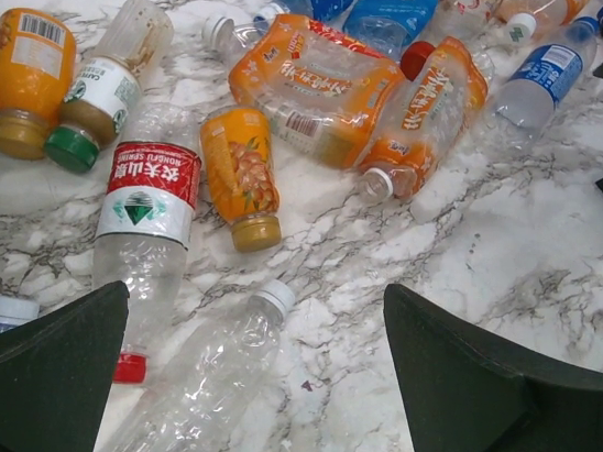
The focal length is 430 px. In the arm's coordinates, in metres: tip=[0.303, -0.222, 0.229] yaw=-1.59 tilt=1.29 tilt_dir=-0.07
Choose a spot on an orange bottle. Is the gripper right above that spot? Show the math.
Orange bottle: pixel (32, 66)
Spot straight below the gripper: (219, 368)
Gap right in the picture ≈ -0.166 m
Gap up in the picture ≈ 0.224 m
Picture right, in the arm's axes = (cos(yaw), sin(yaw)) = (cos(-1.59), sin(-1.59)) = (-0.019, -1.000)
Picture up, in the arm's axes = (-sin(yaw), cos(yaw)) = (1.000, -0.019)
Move = gap right × picture right + gap up × picture up = -0.166 × (-0.019, -1.000) + 0.224 × (1.000, -0.019) = (0.227, 0.162) m
Goal = tip + move = (0.303, -0.222) + (0.227, 0.162) = (0.530, -0.060) m
Distance to move = √(0.227² + 0.162²) = 0.279 m
Lined up (within 0.02 m)? 0.279 ≥ 0.02, so no
